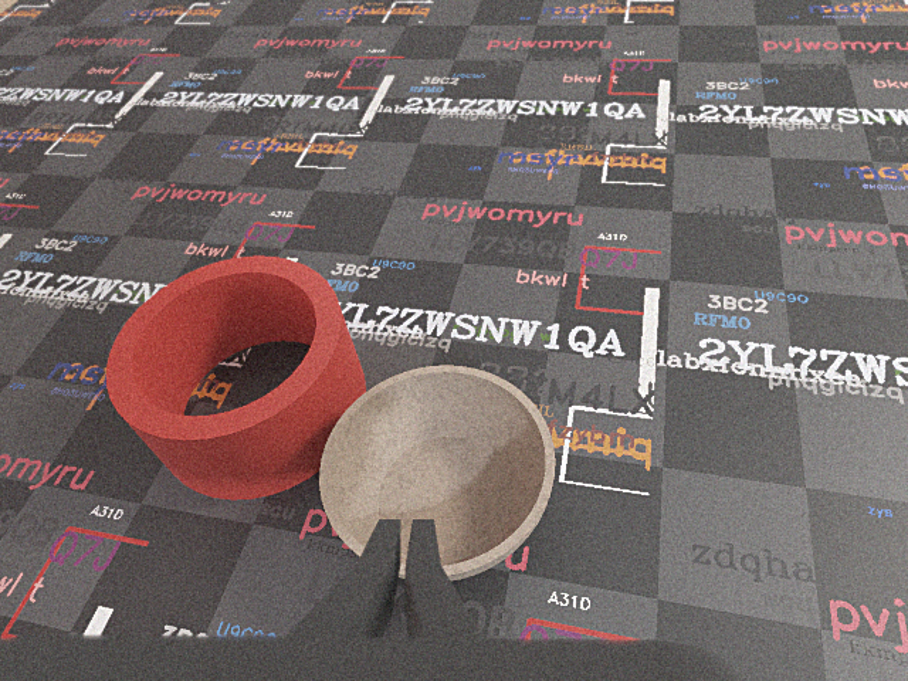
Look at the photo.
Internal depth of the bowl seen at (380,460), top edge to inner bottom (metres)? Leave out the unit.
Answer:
0.028
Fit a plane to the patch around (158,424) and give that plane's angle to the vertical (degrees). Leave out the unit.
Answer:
90
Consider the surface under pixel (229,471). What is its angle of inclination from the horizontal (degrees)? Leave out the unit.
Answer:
90
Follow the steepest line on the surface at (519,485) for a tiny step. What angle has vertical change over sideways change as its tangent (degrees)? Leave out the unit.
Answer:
54
